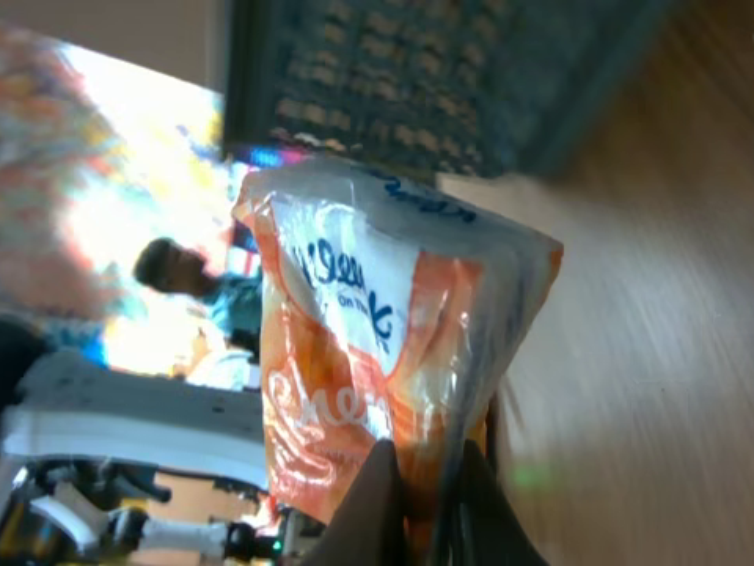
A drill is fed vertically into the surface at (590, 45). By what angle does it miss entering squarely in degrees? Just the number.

86

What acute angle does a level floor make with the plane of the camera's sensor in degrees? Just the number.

79

